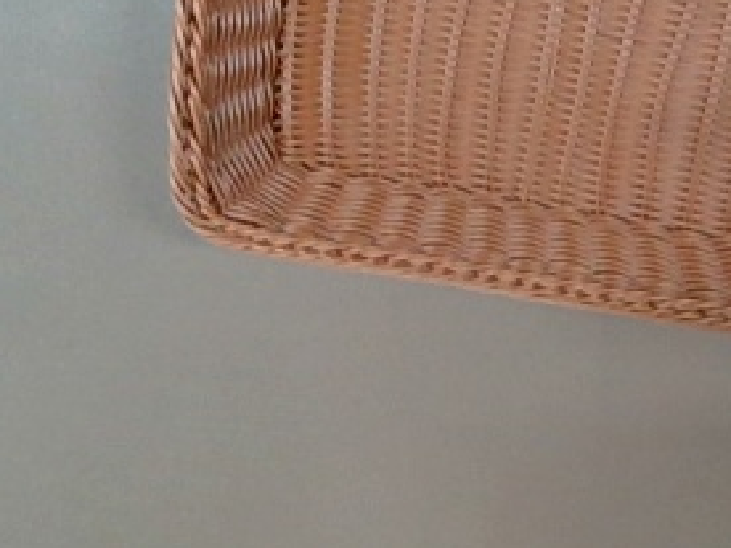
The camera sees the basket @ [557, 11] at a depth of 20.5 inches.
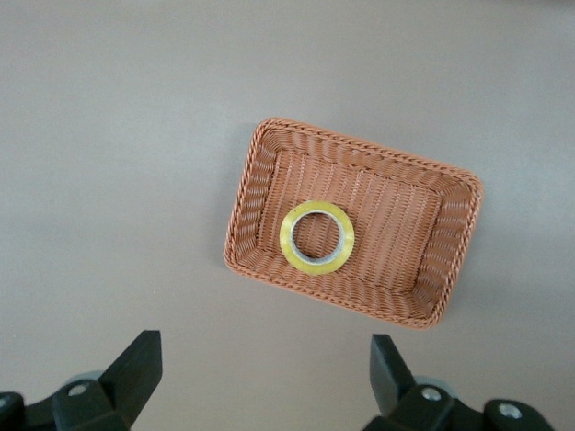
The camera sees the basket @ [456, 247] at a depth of 20.0 inches.
